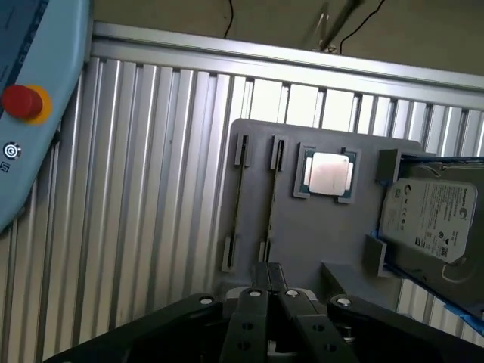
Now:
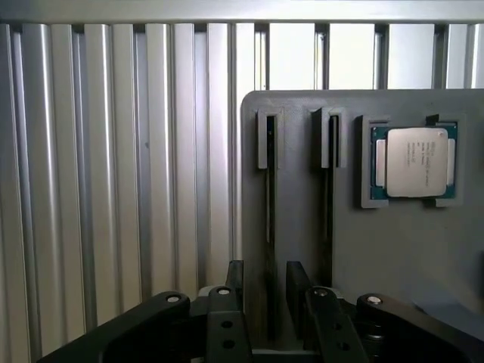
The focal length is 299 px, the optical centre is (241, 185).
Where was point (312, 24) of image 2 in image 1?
[280, 83]
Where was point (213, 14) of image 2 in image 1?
[222, 68]
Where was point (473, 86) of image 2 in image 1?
[373, 133]
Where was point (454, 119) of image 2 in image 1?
[355, 151]
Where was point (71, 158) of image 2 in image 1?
[124, 144]
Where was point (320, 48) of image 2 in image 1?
[284, 97]
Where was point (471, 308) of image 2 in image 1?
[356, 268]
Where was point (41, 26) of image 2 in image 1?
[118, 62]
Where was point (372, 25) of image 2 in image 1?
[317, 88]
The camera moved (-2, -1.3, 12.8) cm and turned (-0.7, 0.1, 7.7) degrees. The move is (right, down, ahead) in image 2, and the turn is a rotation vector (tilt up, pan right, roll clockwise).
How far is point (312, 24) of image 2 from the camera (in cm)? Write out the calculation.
Same point in image 1: (280, 83)
Lens distortion: small
With the camera's turn undone = (280, 83) rotated by (0.7, -0.1, -7.7) degrees = (265, 75)
Disparity in y = 75 - 24 = 51 px
Pixels from centre = 75 - 185 = -110 px
Depth = (focal length × move down - pixels from centre × move ahead) / disparity = (299 × (-1.3) - (-110) × 12.8) / 51 = (-388.7 - (-1408)) / 51 = 1019.3 / 51 = 20.0 cm
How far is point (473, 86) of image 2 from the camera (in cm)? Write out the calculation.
Same point in image 1: (373, 133)
Lens distortion: small
With the camera's turn undone = (373, 133) rotated by (0.7, -0.1, -7.7) degrees = (364, 112)
Disparity in x = 364 - 473 = -109 px
Pixels from centre = 364 - 241 = 123 px
Depth = (focal length × move right - pixels from centre × move ahead) / disparity = (299 × (-2) - 123 × 12.8) / (-109) = (-598 - 1574.4) / (-109) = -2172.4 / (-109) = 19.9 cm
